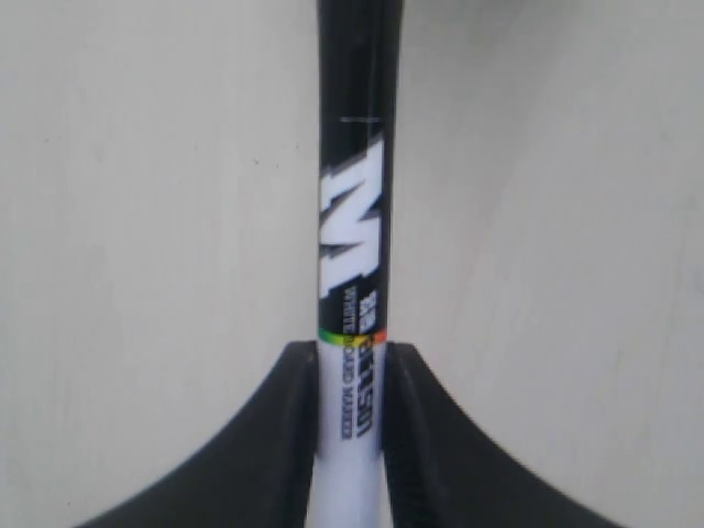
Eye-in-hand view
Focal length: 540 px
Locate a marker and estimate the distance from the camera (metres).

(355, 230), 0.090 meters

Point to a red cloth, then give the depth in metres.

not found

